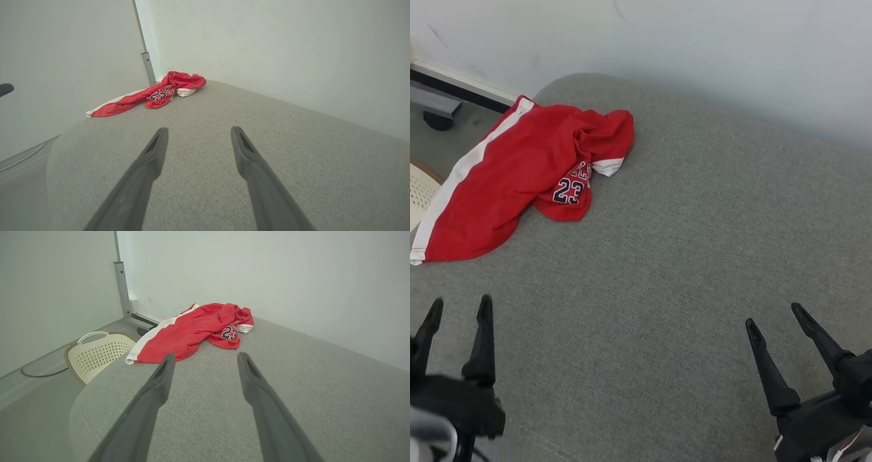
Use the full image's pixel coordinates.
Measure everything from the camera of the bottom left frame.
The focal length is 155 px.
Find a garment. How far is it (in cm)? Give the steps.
Location: (195, 331)
Edges: (137, 343), (252, 318)
Size in the image = √((252 − 137)² + (343 − 318)²) = 118 px
Physical size ≈ 28.7 cm
Distance from the camera = focal length × physical size / size in the image = 155 × 28.7 / 118 = 37.7 cm
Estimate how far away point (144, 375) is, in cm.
27.4
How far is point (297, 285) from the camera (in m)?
0.55
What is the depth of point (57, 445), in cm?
47.1
